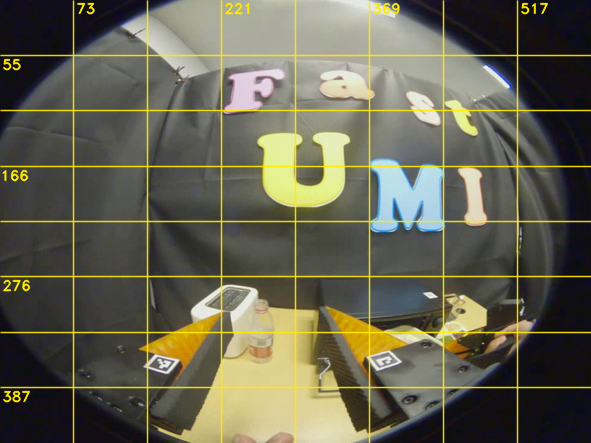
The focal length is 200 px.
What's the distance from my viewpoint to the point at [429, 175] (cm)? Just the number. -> 66.5
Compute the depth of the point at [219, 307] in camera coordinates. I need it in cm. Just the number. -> 45.4
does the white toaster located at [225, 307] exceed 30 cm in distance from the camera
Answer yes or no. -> yes
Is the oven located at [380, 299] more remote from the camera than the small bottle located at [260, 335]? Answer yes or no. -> yes
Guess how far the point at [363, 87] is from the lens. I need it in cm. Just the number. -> 69.0
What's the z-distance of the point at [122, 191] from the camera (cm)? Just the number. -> 52.7
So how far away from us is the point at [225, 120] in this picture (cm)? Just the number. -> 73.9
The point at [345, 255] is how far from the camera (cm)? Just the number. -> 72.4
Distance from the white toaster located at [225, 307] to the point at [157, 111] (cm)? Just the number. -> 102.5
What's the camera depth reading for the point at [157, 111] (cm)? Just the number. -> 63.8
